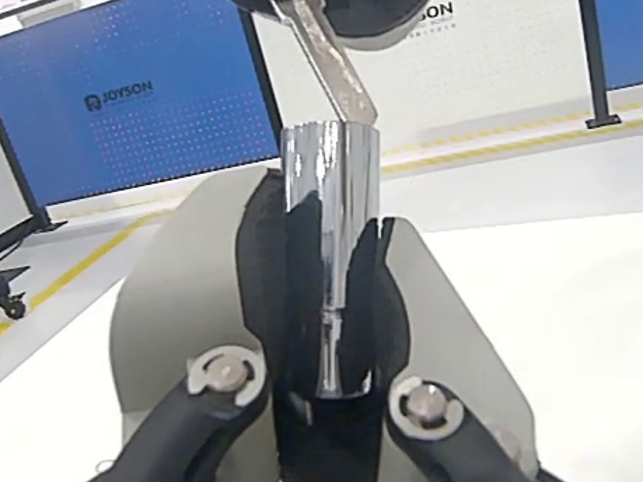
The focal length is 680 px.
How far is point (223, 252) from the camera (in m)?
0.108
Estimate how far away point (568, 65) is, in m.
2.937
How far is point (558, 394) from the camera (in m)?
0.353
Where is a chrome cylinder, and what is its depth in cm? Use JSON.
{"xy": [329, 163], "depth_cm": 12.4}
